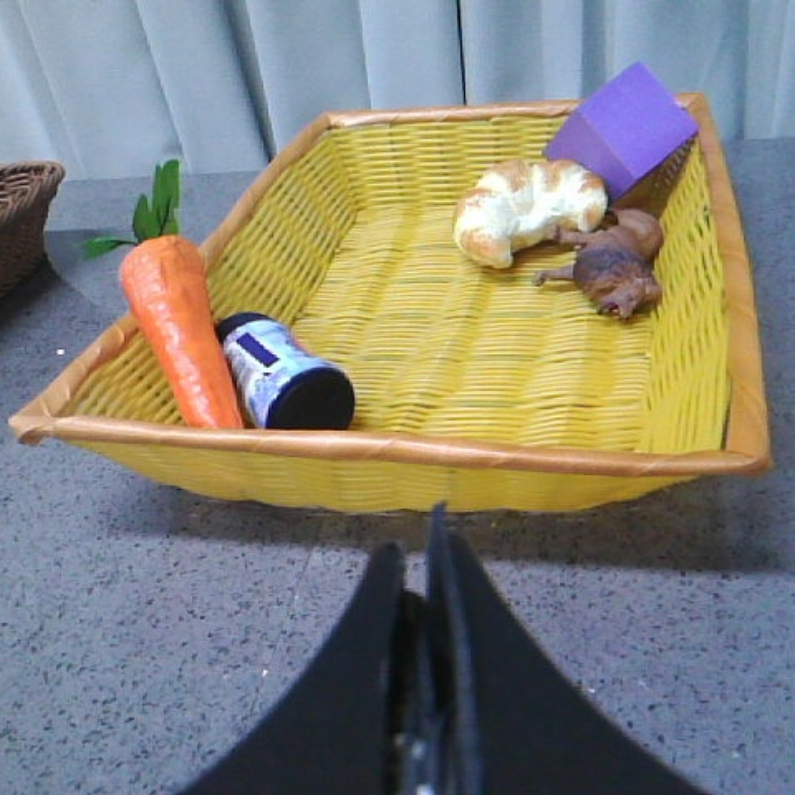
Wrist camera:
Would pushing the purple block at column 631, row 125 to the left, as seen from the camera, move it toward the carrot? yes
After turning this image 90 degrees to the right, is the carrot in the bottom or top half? top
